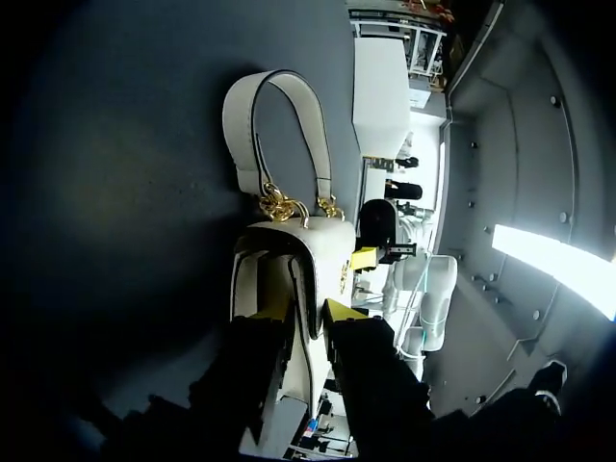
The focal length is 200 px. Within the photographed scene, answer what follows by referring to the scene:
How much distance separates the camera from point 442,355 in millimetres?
3447

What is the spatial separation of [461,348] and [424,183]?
13.787 feet

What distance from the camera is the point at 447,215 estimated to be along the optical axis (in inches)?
172.65

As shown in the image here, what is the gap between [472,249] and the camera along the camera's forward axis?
341.3cm

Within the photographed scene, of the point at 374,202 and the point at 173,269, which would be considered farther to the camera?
the point at 374,202

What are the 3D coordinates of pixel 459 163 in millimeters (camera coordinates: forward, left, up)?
(3866, -3807, 1657)

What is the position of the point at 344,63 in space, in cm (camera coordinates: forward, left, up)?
(31.1, -7.5, 34.2)

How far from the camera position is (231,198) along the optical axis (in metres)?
0.104

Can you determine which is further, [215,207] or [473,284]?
[473,284]

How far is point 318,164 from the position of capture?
0.211 metres

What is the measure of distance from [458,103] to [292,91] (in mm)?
5855

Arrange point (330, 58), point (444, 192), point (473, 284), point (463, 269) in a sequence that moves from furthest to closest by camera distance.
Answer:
point (444, 192), point (463, 269), point (473, 284), point (330, 58)

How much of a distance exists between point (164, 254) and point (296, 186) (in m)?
0.142

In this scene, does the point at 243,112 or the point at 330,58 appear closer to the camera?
the point at 243,112

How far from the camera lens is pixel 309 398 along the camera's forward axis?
0.102 metres

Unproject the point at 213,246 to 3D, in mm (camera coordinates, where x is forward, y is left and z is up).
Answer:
(95, 48, -9)

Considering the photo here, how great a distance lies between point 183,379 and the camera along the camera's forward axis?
2.79 inches

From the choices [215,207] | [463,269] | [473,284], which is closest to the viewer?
[215,207]

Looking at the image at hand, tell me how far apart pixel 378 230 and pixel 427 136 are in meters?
5.776

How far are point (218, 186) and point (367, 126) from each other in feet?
1.540

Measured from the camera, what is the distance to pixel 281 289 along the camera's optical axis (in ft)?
0.333

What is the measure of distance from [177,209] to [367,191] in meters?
1.564

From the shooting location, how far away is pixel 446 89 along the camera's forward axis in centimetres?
331.8
